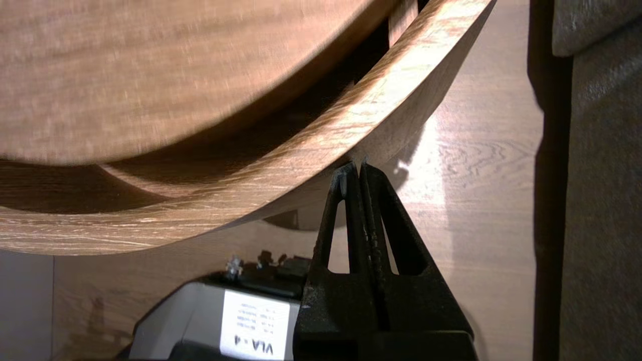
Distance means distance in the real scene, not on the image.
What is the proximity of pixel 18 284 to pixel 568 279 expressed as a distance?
118.9 centimetres

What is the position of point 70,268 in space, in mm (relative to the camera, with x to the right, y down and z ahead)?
(-704, 247, 900)

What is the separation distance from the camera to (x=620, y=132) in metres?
0.379

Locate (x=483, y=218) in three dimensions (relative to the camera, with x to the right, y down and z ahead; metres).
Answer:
(0.320, 0.073, 0.633)

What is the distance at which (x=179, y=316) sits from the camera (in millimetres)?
503

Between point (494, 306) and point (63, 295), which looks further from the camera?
point (63, 295)

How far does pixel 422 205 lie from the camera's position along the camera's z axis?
0.663 m

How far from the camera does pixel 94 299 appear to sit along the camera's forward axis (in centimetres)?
87.2

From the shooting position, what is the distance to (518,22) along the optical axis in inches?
25.04

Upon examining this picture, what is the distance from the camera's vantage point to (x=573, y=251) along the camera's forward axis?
0.468 m

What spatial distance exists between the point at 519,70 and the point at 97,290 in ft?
3.777

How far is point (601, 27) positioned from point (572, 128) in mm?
145

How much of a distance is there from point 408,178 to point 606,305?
0.366 metres

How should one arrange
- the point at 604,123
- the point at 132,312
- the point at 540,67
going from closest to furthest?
the point at 604,123 → the point at 540,67 → the point at 132,312

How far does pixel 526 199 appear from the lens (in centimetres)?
61.6

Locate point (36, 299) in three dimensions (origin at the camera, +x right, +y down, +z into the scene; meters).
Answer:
(-0.753, 0.314, 0.849)

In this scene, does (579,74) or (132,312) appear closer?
(579,74)

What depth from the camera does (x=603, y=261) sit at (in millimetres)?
396

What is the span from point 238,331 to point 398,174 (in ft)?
1.389

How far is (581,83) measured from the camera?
47.9 cm

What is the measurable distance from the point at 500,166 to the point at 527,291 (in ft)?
0.799

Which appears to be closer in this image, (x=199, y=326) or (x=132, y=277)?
(x=199, y=326)

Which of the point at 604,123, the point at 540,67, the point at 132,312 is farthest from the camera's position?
the point at 132,312
